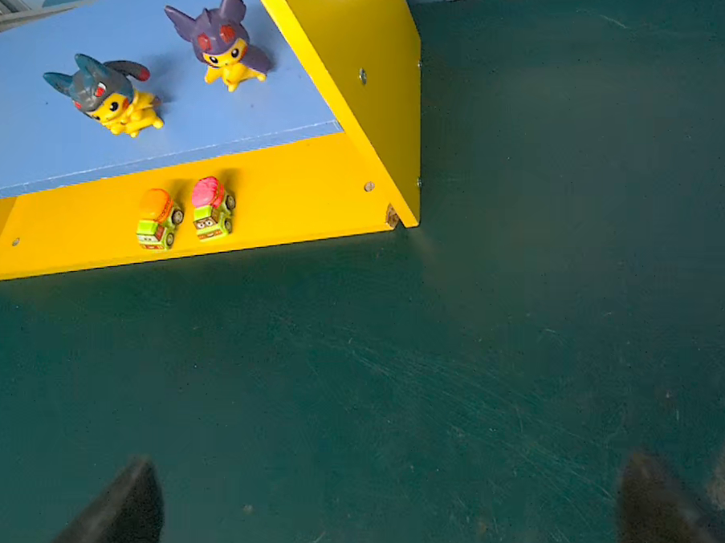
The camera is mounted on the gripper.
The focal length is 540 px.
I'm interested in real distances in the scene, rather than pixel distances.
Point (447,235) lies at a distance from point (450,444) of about 146 mm.
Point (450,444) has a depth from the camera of 381 mm.
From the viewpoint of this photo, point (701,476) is 324 mm away.
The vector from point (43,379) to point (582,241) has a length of 498 mm.
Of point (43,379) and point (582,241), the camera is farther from point (43,379).
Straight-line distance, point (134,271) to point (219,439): 200 mm.
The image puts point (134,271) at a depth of 552 mm.
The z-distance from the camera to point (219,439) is 446 mm.
